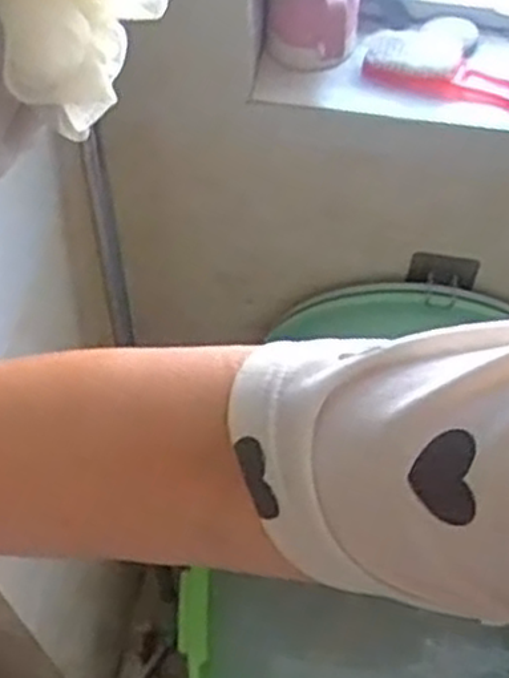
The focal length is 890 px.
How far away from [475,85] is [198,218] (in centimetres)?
31.0

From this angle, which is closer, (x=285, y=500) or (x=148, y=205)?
(x=285, y=500)

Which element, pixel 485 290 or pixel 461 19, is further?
pixel 485 290

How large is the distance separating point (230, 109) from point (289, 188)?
0.352ft

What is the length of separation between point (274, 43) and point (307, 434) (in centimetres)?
64.4

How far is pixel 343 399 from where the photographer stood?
284 mm

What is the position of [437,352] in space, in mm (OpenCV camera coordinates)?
(60, 5, 293)

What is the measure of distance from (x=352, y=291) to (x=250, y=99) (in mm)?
254

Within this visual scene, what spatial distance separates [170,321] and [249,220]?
17.3 cm

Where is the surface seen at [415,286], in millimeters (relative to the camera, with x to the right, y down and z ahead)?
(174, -56, 978)

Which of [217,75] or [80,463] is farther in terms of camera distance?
[217,75]

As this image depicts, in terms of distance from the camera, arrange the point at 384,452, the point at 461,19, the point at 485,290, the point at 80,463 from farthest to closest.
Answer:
the point at 485,290
the point at 461,19
the point at 80,463
the point at 384,452

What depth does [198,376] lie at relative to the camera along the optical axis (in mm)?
315

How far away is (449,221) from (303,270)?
173 mm

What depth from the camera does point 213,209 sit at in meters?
0.956

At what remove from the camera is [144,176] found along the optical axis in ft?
3.058

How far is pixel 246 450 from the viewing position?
301mm

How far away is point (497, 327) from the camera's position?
0.955 ft

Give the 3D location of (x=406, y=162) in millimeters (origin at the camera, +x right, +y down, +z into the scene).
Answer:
(143, -166, 862)

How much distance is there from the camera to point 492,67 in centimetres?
85.6

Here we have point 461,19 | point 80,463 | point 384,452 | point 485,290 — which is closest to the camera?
point 384,452

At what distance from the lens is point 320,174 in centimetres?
90.0

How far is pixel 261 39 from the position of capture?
2.711ft
